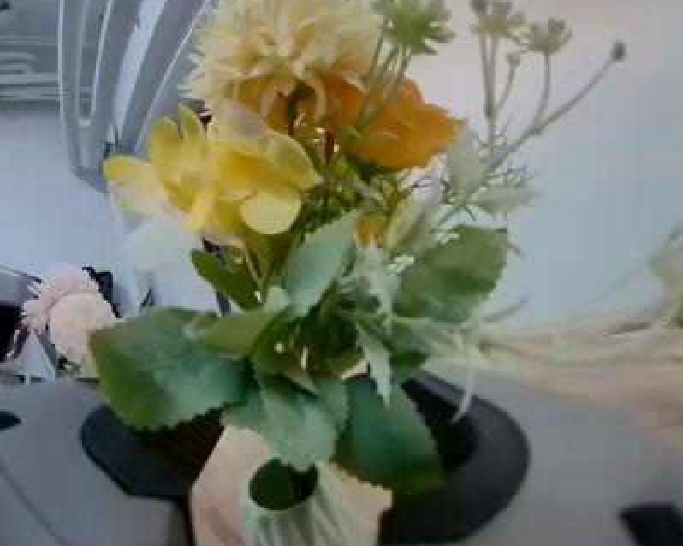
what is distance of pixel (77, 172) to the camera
Roughly 59.2 in.

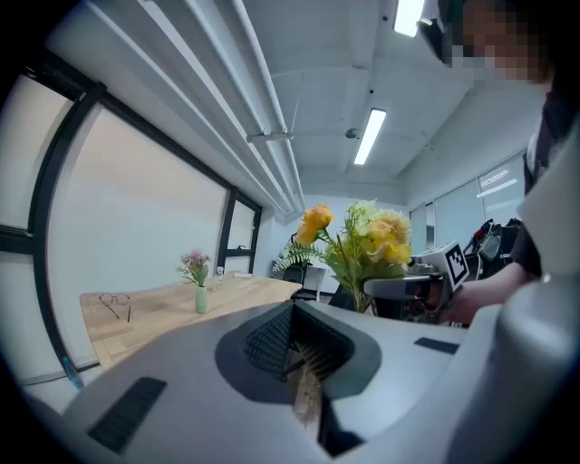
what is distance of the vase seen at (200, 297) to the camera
Roughly 20.1 in.

